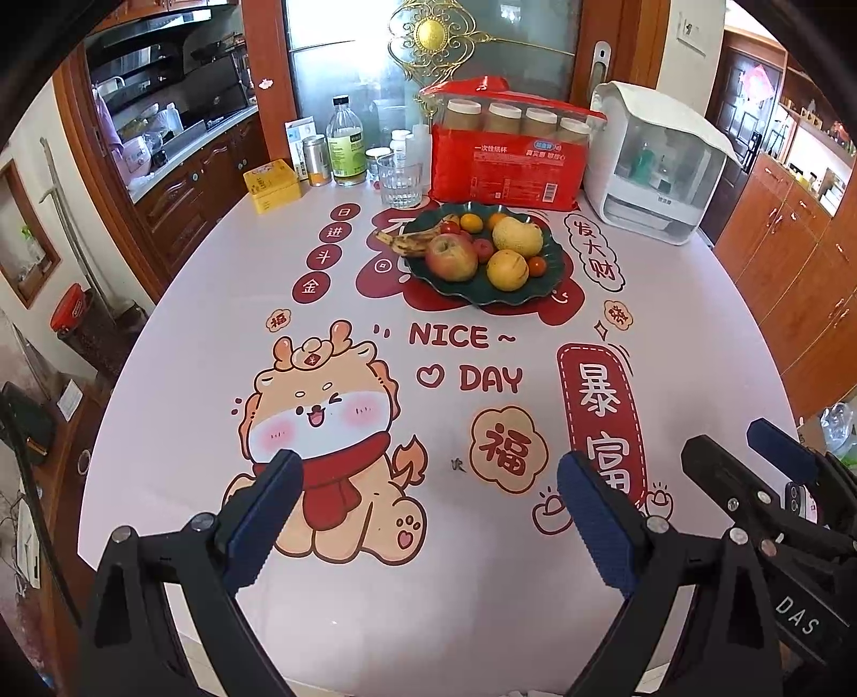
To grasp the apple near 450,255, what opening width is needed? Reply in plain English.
About 64 millimeters, judging by the image.
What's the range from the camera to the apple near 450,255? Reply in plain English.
382 millimeters, roughly.
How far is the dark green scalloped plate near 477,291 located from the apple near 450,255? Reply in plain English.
That's roughly 60 millimeters.
